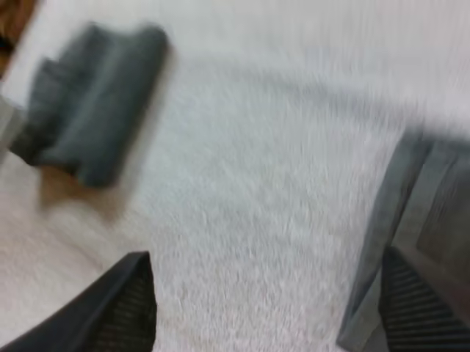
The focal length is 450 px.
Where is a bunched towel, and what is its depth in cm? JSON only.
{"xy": [96, 102], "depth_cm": 43.1}
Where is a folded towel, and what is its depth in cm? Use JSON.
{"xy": [427, 205], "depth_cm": 29.9}
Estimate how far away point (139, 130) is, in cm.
44.4
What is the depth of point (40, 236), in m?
0.473
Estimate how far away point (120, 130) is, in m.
0.433
